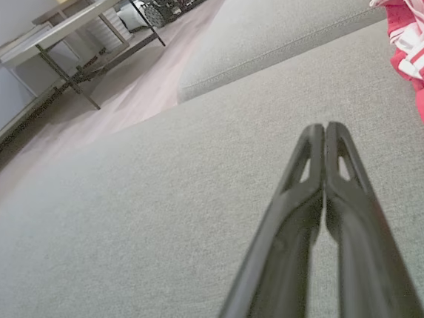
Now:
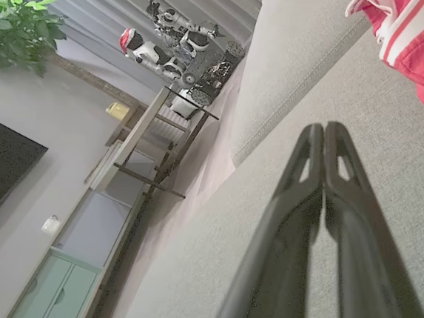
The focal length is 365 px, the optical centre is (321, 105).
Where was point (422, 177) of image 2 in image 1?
[394, 179]
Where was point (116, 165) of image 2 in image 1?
[38, 48]
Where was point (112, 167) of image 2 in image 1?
[33, 47]
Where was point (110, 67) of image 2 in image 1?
out of view
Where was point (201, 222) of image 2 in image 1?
[131, 140]
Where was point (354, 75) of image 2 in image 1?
[347, 62]
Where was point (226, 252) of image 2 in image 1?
[157, 179]
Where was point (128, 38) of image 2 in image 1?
out of view
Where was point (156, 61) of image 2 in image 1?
out of view
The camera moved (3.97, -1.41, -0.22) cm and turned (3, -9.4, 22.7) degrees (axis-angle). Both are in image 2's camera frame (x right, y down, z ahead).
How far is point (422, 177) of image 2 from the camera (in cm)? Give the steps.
Match in image 1: (394, 179)
Lens distortion: small
Corrected for the turn = (394, 179) rotated by (-3, 9.4, -22.7) degrees = (487, 155)
Disparity in x = 487 − 422 = 65 px
Pixels from centre = 487 − 321 = 166 px
Depth = (focal length × move right − pixels from centre × move ahead) / disparity = (365 × 3.97 − 166 × (-0.22)) / 65 = (1449.05 − (-36.52)) / 65 = 1485.57 / 65 = 22.9 cm
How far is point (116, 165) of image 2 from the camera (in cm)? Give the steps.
Match in image 1: (38, 48)
Lens distortion: too large to triangulate
Estimated depth ≈ 212.9 cm
